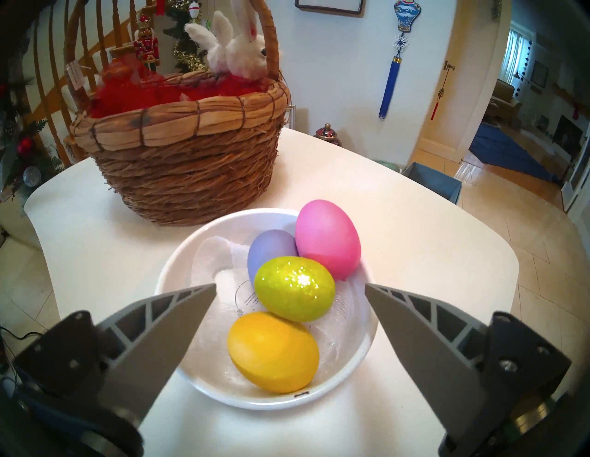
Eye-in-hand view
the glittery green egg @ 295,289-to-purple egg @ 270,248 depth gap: 4.0 cm
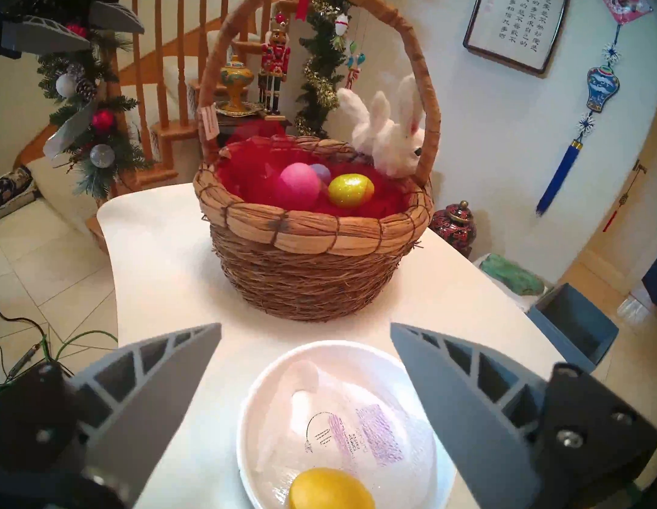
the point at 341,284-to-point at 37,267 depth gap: 88.5 cm
